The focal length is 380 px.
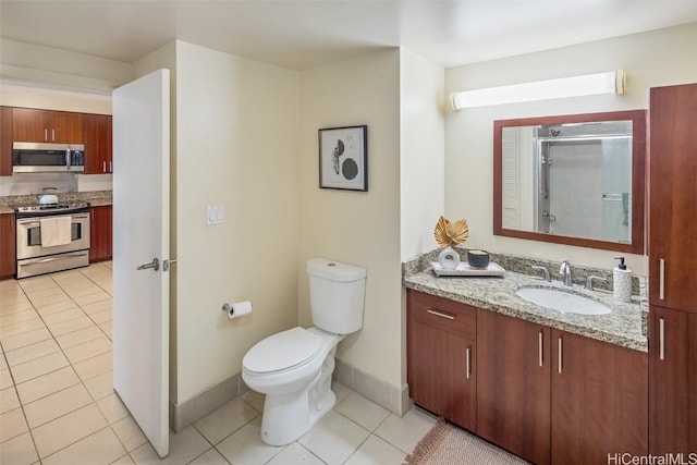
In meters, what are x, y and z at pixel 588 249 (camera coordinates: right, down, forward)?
(1.33, 0.10, 2.08)

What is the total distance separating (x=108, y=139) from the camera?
5.52 m

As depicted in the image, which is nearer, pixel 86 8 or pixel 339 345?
pixel 86 8

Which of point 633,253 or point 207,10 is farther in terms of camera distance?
point 633,253

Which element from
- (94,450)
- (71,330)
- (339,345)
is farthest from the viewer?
(71,330)

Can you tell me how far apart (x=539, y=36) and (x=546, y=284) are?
51.5 inches

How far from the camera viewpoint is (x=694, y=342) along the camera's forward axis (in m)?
1.36

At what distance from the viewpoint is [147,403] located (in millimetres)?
2010

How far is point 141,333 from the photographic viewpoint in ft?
6.83

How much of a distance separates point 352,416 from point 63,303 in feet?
11.6

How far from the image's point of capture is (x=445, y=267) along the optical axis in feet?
7.41

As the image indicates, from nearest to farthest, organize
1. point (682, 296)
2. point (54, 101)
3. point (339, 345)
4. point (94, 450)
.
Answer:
1. point (682, 296)
2. point (94, 450)
3. point (339, 345)
4. point (54, 101)

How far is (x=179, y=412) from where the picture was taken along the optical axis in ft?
6.98

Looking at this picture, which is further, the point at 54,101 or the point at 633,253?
the point at 54,101

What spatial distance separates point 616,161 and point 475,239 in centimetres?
88

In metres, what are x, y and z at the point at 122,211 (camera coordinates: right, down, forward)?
(-1.36, -0.12, 2.26)

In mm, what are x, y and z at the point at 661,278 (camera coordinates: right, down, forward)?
(1172, 171, 1405)

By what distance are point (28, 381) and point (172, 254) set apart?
5.13ft

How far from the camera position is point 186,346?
217cm

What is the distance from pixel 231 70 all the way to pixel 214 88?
6.9 inches

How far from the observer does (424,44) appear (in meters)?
2.04

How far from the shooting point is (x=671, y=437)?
4.71 feet

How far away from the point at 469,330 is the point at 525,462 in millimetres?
679
